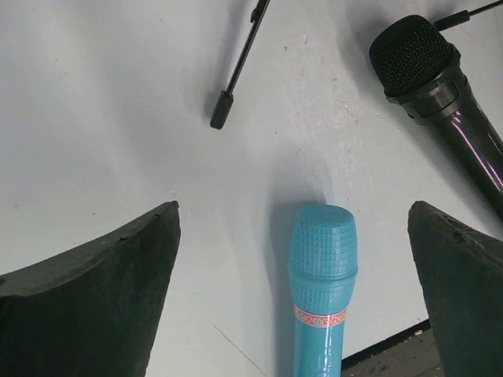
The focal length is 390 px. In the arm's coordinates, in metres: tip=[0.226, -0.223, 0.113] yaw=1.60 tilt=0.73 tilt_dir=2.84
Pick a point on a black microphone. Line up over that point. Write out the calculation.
Black microphone: pixel (413, 57)
Where the gripper would land: (250, 162)
Error right in the picture ≈ 0.088 m
Error up in the picture ≈ 0.063 m
Picture right, in the arm's axes = (cos(yaw), sin(yaw)) = (cos(1.60), sin(1.60)) = (-0.029, 1.000)
Picture up, in the arm's axes = (-sin(yaw), cos(yaw)) = (-1.000, -0.029)
Move = error right * picture right + error up * picture up = 0.088 * (-0.029, 1.000) + 0.063 * (-1.000, -0.029) = (-0.066, 0.086) m
Goal = tip + move = (0.226, -0.223) + (-0.066, 0.086) = (0.160, -0.137) m
Distance to move = sqrt((-0.066)^2 + 0.086^2) = 0.108 m
Lined up before moving (within 0.02 m)? 0.108 >= 0.02, so no
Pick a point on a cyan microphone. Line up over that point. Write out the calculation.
Cyan microphone: pixel (322, 266)
Where the gripper would land: (250, 162)
Error right in the picture ≈ 0.034 m
Error up in the picture ≈ -0.058 m
Picture right, in the arm's axes = (cos(yaw), sin(yaw)) = (cos(1.60), sin(1.60)) = (-0.029, 1.000)
Picture up, in the arm's axes = (-sin(yaw), cos(yaw)) = (-1.000, -0.029)
Move = error right * picture right + error up * picture up = 0.034 * (-0.029, 1.000) + (-0.058) * (-1.000, -0.029) = (0.057, 0.036) m
Goal = tip + move = (0.226, -0.223) + (0.057, 0.036) = (0.283, -0.187) m
Distance to move = sqrt(0.057^2 + 0.036^2) = 0.067 m
Lined up before moving (within 0.02 m)? 0.067 >= 0.02, so no
